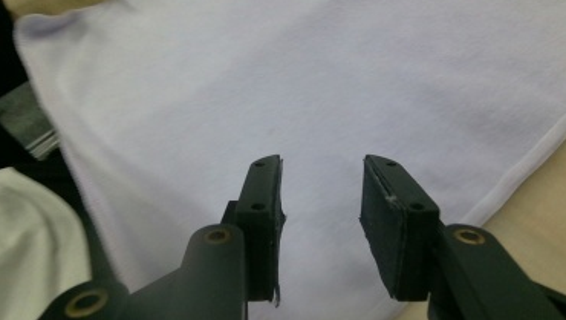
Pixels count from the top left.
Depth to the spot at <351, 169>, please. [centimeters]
17
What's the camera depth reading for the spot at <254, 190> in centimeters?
8
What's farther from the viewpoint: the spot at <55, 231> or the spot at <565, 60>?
spot at <55, 231>
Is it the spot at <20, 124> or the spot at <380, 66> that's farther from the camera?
spot at <20, 124>
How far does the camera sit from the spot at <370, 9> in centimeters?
23
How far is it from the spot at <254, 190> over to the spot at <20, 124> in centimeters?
178
